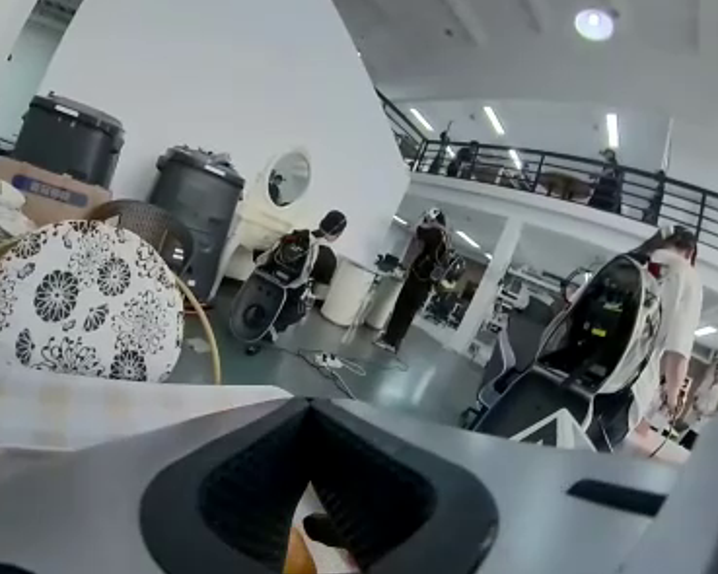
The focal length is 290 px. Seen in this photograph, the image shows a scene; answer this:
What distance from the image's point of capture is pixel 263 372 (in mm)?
1643

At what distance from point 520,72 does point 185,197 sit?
6723mm

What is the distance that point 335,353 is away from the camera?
8.104ft

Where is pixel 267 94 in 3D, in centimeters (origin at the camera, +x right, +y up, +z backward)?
(-71.8, 162.5, -207.8)

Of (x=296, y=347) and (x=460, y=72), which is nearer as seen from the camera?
(x=296, y=347)

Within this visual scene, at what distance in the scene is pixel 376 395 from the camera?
2105 mm

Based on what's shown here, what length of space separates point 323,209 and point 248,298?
152.0 centimetres

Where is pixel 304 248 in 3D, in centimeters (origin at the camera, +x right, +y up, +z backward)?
(-32.4, 23.4, -173.5)

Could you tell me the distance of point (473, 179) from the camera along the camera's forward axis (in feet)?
17.865

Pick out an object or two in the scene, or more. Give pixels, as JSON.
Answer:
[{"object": "roll", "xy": [292, 549]}]

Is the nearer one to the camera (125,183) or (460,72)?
(125,183)

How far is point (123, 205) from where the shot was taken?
1105 millimetres

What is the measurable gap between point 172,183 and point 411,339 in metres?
3.641

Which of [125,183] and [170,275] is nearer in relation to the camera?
[170,275]

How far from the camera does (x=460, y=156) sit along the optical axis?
5.746 meters

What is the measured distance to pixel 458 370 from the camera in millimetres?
3806

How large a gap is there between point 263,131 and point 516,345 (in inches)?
99.12

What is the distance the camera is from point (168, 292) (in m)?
0.509
